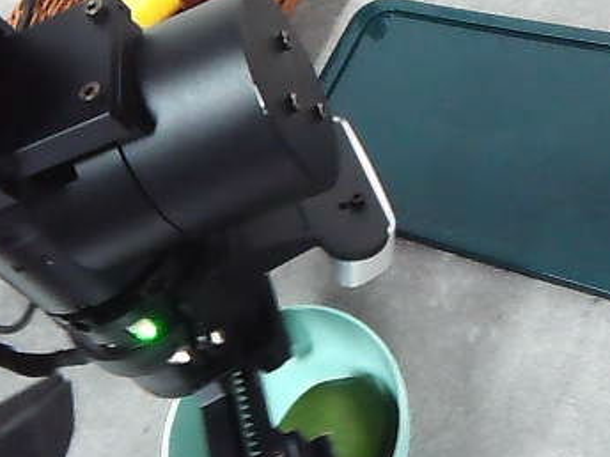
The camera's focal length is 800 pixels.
| farther from camera (pixel (171,232) vs the dark flat tray at (552,147)) | The dark flat tray at (552,147) |
| farther from lens, pixel (208,245) or pixel (43,326) | Pixel (43,326) |
| closer to viewer pixel (591,340) vs pixel (144,185) | Pixel (144,185) |
